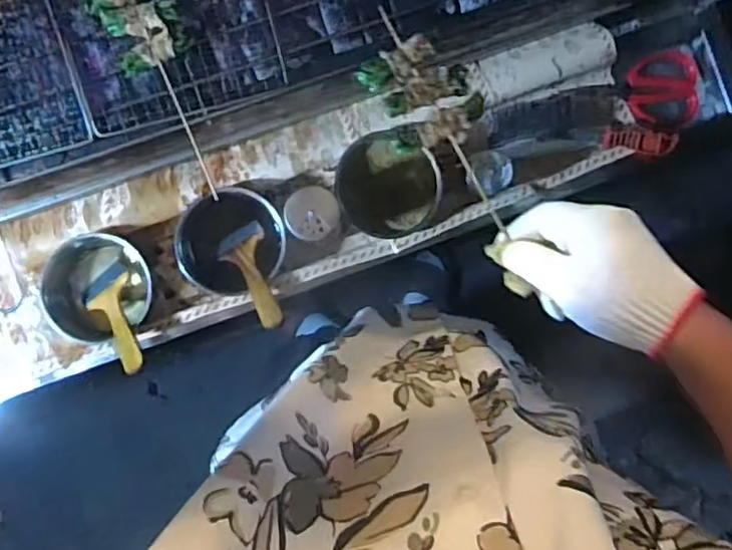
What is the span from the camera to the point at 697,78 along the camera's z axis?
89.1cm

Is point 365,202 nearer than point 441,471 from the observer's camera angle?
No

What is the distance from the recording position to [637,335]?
16.51 inches

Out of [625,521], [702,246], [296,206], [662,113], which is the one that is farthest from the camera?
[702,246]

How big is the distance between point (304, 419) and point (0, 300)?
0.623 m

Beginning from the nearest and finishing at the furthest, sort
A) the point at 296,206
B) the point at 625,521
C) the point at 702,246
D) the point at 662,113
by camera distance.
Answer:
the point at 625,521
the point at 296,206
the point at 662,113
the point at 702,246

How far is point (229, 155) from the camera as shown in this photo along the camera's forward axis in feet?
2.722

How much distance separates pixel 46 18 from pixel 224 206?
18.18 inches

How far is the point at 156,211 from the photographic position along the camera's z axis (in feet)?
2.694

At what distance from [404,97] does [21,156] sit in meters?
0.410

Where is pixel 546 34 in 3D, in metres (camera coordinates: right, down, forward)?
(0.238, -0.316, 0.845)

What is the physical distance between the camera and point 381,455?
1.252 ft

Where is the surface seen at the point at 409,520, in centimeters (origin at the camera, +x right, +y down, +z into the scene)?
(2.3, 12.7, 33.2)

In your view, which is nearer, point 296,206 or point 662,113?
point 296,206

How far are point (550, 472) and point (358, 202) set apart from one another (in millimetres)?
545

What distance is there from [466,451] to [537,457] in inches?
1.75

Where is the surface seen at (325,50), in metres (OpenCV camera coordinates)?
(-0.045, -0.250, 0.717)

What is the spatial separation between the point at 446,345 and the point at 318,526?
187mm

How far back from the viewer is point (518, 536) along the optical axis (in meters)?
0.292

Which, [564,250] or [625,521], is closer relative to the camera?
[625,521]

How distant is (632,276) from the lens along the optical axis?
420 millimetres

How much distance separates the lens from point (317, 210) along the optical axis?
0.716m

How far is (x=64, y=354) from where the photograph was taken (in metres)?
0.827
